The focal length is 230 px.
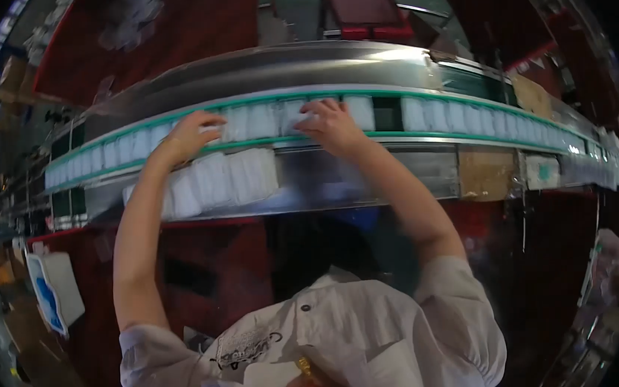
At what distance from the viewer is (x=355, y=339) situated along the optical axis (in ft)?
0.63

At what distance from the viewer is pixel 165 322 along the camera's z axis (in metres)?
0.23

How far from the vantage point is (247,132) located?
1.425 ft

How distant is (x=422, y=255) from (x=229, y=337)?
294 mm

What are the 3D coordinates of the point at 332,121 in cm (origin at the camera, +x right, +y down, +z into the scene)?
(3.9, -11.9, 36.4)

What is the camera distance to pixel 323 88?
1.421 feet

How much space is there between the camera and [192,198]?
348 mm

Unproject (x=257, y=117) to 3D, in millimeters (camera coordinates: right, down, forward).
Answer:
(-101, -152, 429)

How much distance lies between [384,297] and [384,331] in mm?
46

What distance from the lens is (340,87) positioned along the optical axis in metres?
0.43

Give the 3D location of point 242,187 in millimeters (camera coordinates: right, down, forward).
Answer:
(-107, -10, 355)

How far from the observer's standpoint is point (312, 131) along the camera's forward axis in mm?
385

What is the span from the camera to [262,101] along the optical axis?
0.43 metres

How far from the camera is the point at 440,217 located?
1.001ft

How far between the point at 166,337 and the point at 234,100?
0.43 metres

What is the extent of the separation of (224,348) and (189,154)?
0.28m
